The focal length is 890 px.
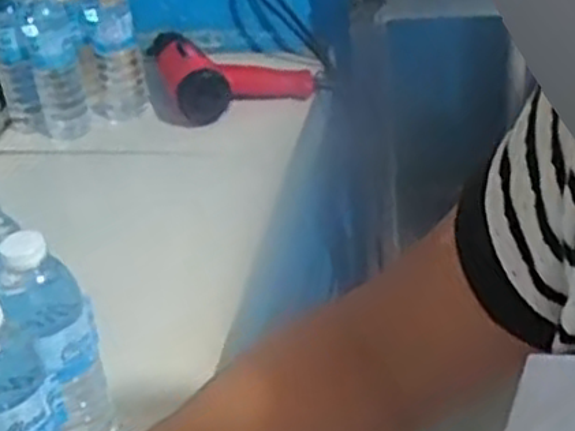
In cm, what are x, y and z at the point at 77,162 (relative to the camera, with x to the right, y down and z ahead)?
(-26.5, -6.6, 110.9)

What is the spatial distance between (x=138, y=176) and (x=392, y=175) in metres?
0.519

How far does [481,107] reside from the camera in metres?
1.598

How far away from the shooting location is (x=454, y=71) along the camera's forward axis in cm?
147.6

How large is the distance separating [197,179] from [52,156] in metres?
0.191

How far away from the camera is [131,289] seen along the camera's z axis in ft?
3.938

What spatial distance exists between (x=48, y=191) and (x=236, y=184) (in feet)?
0.848

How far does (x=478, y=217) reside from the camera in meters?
0.369

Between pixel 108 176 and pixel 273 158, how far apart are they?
0.802 ft

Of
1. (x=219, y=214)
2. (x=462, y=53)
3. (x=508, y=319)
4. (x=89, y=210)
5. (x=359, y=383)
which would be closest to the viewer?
(x=508, y=319)

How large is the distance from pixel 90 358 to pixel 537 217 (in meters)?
0.397

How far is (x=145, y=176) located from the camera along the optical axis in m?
1.137

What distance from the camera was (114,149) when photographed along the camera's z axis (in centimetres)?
111.9

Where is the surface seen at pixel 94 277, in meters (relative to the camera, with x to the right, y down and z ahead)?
(-0.253, 0.082, 1.162)

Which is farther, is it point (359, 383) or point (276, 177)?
point (276, 177)

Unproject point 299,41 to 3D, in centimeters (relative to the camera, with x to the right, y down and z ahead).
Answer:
(1.8, -25.7, 131.3)

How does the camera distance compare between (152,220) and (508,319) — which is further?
(152,220)

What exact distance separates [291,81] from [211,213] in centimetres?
21.1

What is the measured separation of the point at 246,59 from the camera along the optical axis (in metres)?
1.194

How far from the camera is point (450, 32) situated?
140.3cm

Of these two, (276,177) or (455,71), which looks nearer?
(276,177)

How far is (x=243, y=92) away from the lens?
1.177 metres

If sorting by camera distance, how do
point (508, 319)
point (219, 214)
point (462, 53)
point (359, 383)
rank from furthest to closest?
point (462, 53)
point (219, 214)
point (359, 383)
point (508, 319)
